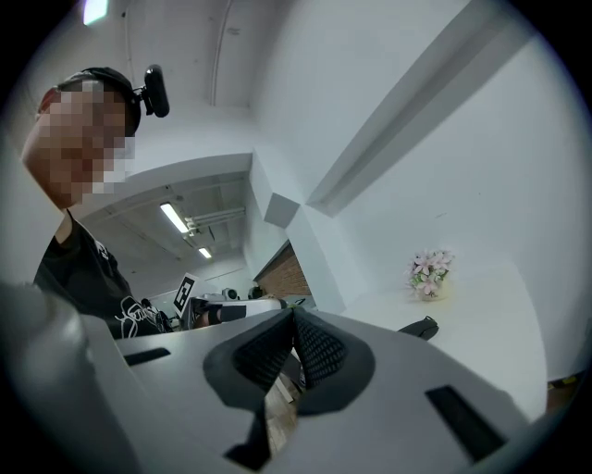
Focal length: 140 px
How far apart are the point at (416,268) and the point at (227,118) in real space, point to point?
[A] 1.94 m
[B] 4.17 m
[A] 1.94 m

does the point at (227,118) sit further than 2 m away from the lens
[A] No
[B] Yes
[A] No

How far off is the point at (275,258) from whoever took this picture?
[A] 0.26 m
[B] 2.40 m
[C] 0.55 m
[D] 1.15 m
[B] 2.40 m

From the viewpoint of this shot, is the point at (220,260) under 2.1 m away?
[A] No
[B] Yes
[A] No

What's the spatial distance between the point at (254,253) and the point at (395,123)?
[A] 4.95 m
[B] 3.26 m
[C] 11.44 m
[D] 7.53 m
[B] 3.26 m

